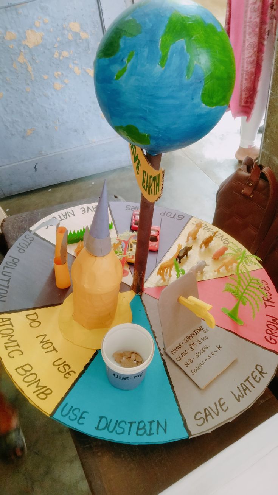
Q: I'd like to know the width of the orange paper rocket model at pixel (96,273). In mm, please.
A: Best guess: 78 millimetres.
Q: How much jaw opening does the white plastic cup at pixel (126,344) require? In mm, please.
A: It's about 79 millimetres across.
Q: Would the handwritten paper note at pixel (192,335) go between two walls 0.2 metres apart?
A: yes
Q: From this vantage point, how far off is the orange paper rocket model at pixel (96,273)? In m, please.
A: Looks like 0.677 metres.
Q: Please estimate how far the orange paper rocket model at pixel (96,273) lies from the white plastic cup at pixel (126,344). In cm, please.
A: Close to 12.3 centimetres.
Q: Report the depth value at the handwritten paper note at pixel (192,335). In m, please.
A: Close to 0.754 metres.
